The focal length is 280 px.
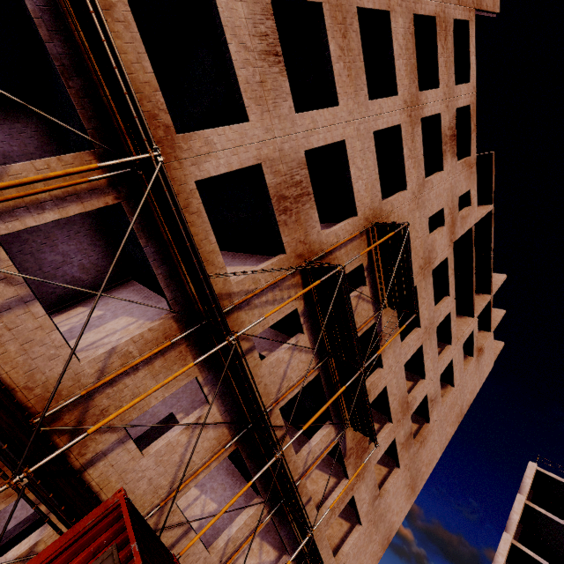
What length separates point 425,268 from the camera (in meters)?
15.8

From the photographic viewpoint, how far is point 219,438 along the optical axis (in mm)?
8711

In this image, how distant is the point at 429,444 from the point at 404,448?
4.03 meters

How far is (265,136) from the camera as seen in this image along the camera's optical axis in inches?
326

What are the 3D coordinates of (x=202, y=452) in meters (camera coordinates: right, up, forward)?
(-2.37, -5.07, 8.38)

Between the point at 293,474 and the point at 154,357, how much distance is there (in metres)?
7.89

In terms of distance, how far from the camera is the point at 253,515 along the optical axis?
33.0 ft

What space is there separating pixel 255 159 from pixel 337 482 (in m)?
15.5

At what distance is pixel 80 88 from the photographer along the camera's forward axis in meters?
5.54

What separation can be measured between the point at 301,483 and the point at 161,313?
9.02 m

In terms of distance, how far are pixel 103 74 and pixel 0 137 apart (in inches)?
350

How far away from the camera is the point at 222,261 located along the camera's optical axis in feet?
26.1

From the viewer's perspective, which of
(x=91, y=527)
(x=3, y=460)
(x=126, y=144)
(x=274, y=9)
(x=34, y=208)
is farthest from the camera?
(x=274, y=9)

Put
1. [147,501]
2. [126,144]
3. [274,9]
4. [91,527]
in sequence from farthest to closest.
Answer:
1. [274,9]
2. [147,501]
3. [126,144]
4. [91,527]

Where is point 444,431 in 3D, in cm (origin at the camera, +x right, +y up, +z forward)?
(1242, -1141, 2155)

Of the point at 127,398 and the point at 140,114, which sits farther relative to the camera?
the point at 127,398

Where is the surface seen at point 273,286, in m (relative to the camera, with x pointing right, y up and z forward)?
(-0.27, -0.16, 9.23)

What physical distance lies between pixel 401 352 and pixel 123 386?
44.4 feet

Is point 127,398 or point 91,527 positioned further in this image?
point 127,398

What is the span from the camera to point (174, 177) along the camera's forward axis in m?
6.84

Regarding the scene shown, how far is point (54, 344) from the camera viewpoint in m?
5.82

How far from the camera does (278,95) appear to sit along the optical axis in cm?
838

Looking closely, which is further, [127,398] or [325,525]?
[325,525]
